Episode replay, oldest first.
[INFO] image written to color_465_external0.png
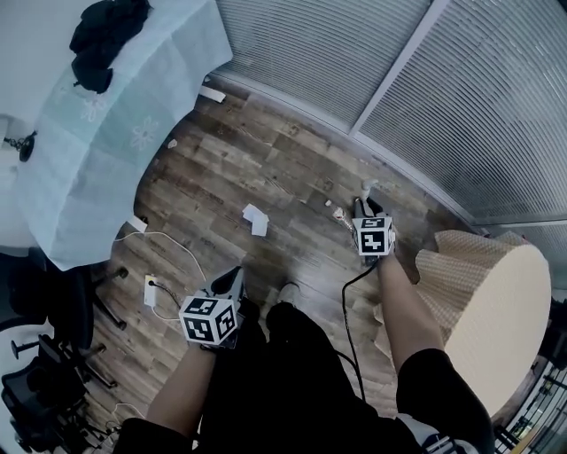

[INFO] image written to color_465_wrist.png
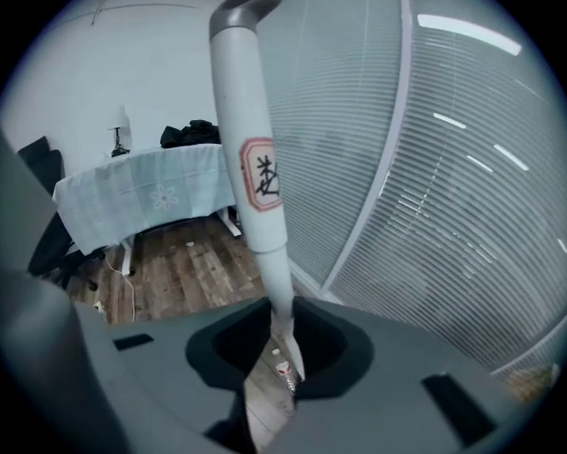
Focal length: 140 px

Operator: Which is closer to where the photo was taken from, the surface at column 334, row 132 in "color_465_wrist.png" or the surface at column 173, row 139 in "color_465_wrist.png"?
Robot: the surface at column 334, row 132 in "color_465_wrist.png"
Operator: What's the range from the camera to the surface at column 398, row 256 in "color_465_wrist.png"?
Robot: 17.0 inches
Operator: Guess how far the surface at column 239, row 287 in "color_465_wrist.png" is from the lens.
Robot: 31.9 inches
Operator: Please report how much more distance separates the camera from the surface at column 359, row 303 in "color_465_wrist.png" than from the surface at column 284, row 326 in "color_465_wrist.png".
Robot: 19.7 inches
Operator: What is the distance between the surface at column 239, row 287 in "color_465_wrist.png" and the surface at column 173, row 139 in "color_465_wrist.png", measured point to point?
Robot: 38.9 inches
